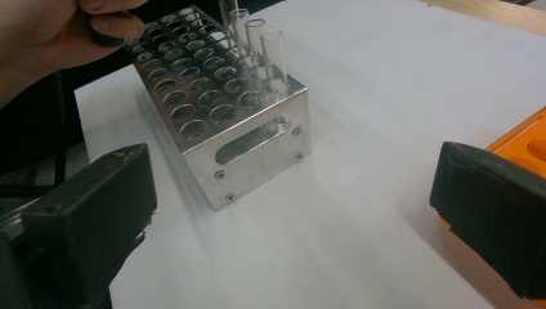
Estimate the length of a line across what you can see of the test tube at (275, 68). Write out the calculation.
Actual span: about 4.3 cm
Edge pixels: (270, 31), (279, 92)
Span in pixels = sqrt((279 - 270)^2 + (92 - 31)^2) = 62 px
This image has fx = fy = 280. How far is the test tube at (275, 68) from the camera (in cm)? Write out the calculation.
Distance = focal length * actual span / span in pixels = 280 * 4.3 / 62 = 19.4 cm
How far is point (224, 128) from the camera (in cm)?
19.1
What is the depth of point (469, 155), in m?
0.071
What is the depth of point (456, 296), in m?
0.168
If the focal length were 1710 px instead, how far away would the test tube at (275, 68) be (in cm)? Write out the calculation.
Distance = focal length * actual span / span in pixels = 1710 * 4.3 / 62 = 118.6 cm
